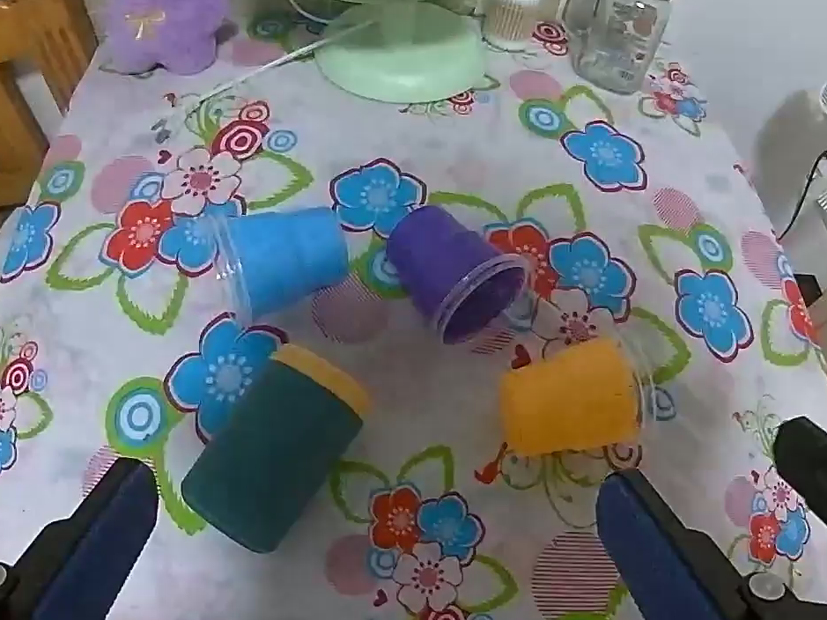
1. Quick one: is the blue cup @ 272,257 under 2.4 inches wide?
no
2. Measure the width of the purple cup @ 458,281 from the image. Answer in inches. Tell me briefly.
Roughly 2.3 inches.
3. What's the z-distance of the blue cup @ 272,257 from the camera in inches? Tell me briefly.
About 12.8 inches.
